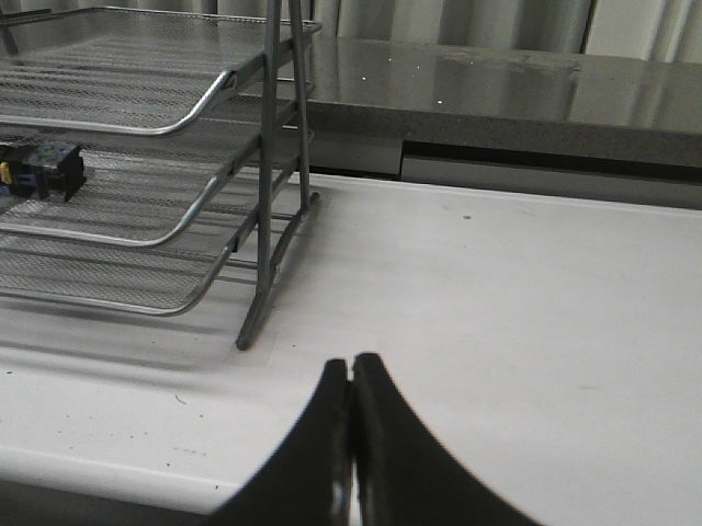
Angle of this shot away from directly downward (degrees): 59
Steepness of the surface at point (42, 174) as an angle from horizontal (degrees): 87
